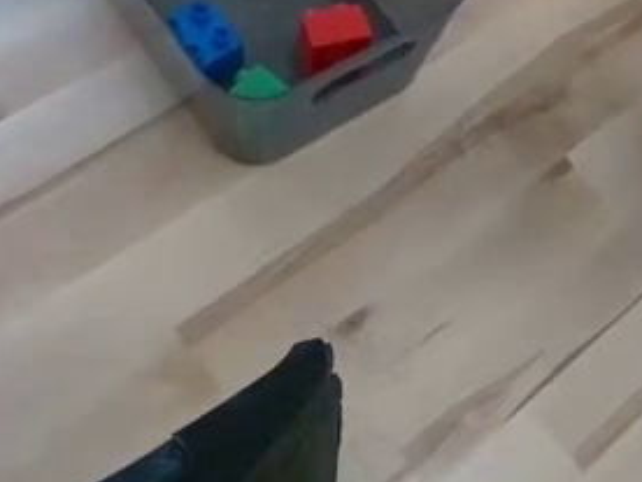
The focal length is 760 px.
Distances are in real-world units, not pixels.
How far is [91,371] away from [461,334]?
17.1cm

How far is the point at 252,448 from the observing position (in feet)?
0.243

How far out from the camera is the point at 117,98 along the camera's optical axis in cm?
39.9

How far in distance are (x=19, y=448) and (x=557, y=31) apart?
1.167ft

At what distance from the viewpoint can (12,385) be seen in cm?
34.9

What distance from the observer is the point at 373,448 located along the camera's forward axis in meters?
0.350

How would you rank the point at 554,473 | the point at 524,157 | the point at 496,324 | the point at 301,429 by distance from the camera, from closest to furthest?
the point at 301,429, the point at 554,473, the point at 496,324, the point at 524,157

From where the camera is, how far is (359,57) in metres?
0.335

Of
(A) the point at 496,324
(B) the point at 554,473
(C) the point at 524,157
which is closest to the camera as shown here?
(B) the point at 554,473

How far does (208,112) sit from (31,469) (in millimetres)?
171

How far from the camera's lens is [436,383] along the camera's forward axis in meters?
0.362

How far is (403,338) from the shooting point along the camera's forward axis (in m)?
0.368

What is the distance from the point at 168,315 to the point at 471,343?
5.69 inches

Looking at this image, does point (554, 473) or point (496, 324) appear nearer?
point (554, 473)

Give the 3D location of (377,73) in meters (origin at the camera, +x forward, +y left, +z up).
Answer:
(0.359, -0.028, 0.079)

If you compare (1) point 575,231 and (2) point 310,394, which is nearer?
(2) point 310,394

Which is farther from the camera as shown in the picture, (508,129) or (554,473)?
(508,129)

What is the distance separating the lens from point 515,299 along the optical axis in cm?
38.0

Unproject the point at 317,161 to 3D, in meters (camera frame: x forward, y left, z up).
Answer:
(0.396, 0.000, 0.041)

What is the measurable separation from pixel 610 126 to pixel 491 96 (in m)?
0.073

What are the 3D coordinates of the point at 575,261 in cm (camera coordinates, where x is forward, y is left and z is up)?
(38.9, -13.7, -1.1)

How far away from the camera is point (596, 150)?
414mm

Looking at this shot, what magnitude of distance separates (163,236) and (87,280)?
0.128 ft
